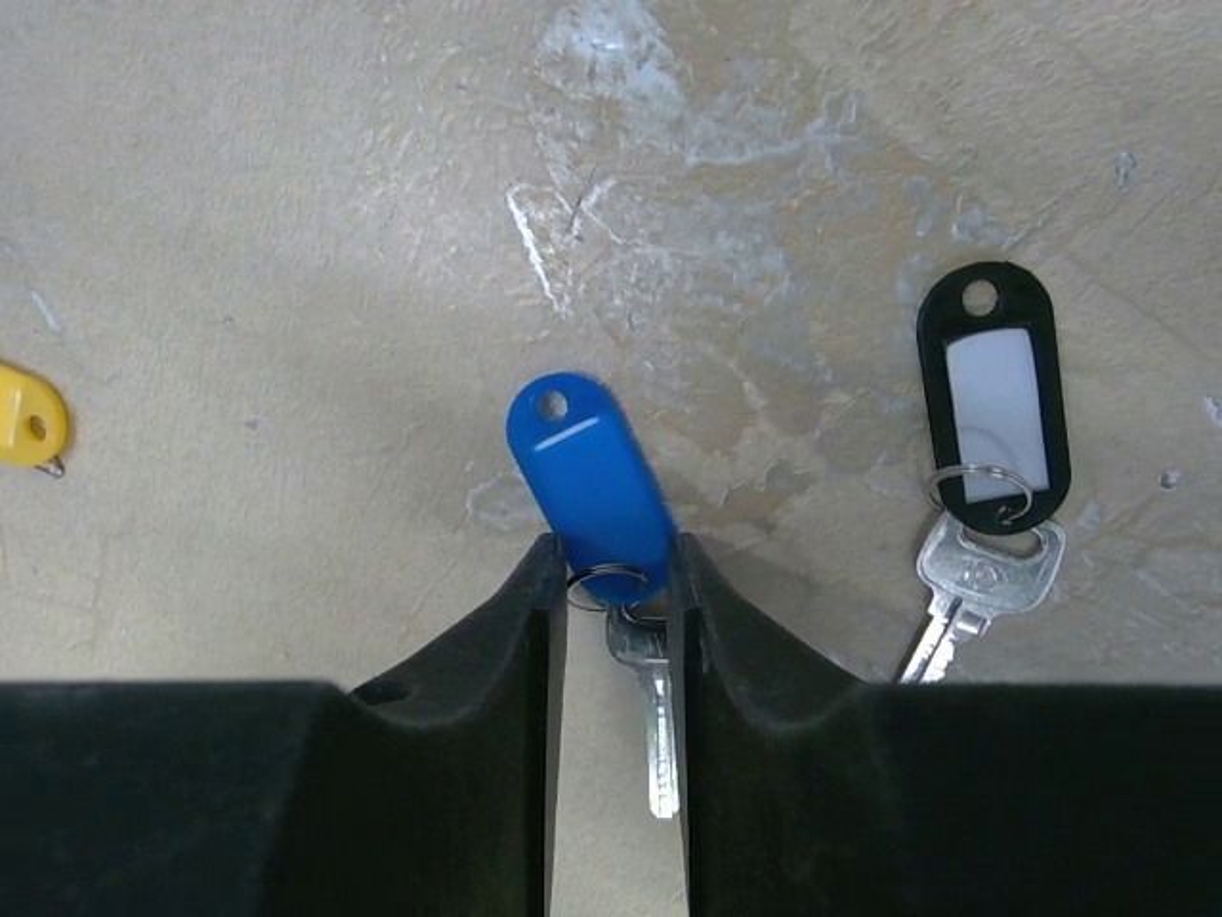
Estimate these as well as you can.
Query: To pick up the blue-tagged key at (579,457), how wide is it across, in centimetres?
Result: The blue-tagged key at (579,457): about 2.2 cm.
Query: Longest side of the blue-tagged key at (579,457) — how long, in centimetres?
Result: around 4.8 cm
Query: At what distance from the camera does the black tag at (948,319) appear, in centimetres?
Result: Approximately 12.9 cm.
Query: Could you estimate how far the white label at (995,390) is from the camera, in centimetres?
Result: The depth is 13.0 cm.
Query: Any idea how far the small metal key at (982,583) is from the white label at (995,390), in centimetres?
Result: Just about 3.8 cm.
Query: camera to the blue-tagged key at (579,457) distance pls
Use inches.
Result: 5.7 in, roughly.
